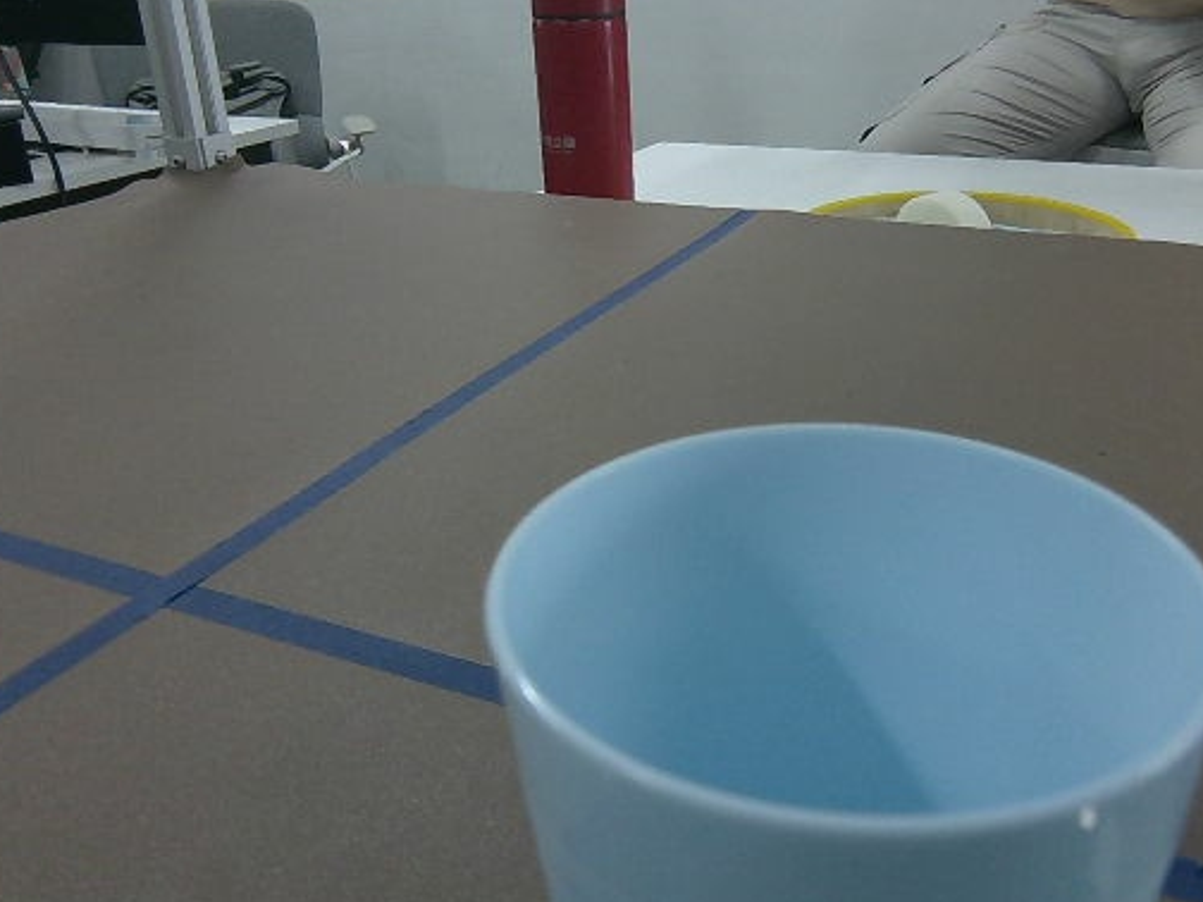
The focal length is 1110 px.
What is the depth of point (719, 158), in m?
1.268
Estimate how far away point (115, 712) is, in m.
0.237
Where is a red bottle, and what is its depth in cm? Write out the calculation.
Pixel: (576, 82)
Opposite edges: (535, 87), (628, 83)
Apparent size = sqrt((628 - 535)**2 + (87 - 83)**2) = 93 px
Actual size ~ 6.3 cm
Depth = focal length * actual size / apparent size = 1110 * 6.3 / 93 = 75.2 cm
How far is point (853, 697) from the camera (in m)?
0.157
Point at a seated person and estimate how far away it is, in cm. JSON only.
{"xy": [1170, 1], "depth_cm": 138.7}
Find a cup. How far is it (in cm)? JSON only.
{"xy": [858, 669], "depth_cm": 15.6}
